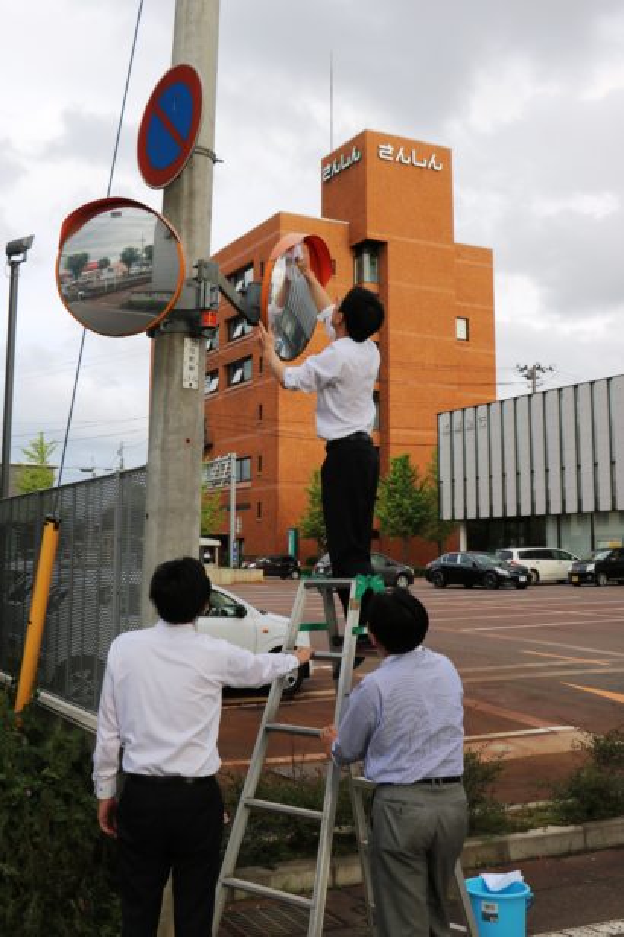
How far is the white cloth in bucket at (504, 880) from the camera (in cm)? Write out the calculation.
Edges: (483, 883), (524, 879)
Physical span ≈ 18.4 cm
Apparent span = √((524 − 483)² + (883 − 879)²) = 41 px
Focal length ≈ 930 px
Depth = focal length × physical span / apparent span = 930 × 18.4 / 41 = 417.4 cm
